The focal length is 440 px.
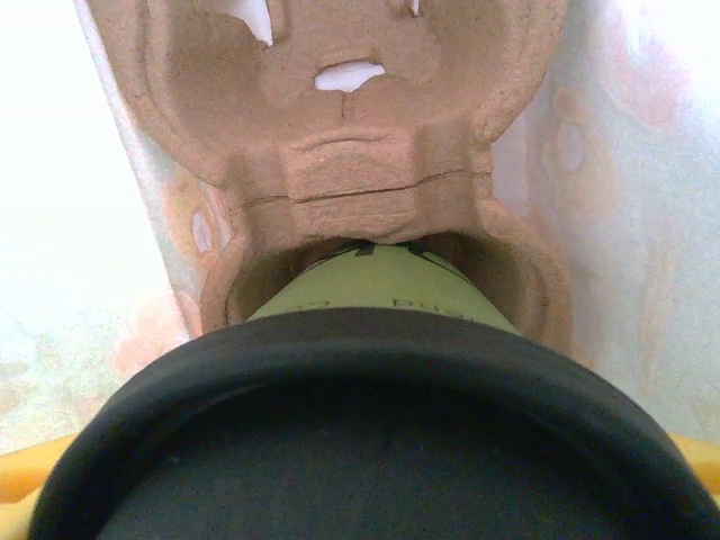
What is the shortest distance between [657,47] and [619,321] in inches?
3.67

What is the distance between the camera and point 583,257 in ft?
0.520

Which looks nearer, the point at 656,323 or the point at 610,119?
the point at 610,119

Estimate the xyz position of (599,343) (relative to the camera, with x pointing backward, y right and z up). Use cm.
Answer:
(-17.0, 9.5, -2.8)

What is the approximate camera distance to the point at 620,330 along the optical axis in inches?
6.59

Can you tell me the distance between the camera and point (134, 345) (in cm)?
18.6

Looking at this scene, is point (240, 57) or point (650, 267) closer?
point (240, 57)

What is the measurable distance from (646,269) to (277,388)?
15.2cm

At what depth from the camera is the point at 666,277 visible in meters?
0.159

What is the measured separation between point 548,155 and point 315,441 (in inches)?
5.11

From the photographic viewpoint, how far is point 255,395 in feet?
0.204

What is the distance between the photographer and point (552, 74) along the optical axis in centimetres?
13.9

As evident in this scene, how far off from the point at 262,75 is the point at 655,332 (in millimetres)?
170

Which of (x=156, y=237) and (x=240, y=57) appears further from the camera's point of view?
(x=156, y=237)

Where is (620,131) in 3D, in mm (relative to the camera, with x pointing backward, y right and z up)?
(-143, 87, 46)

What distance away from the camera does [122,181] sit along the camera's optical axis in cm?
16.2

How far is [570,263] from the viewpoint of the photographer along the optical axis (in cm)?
16.0
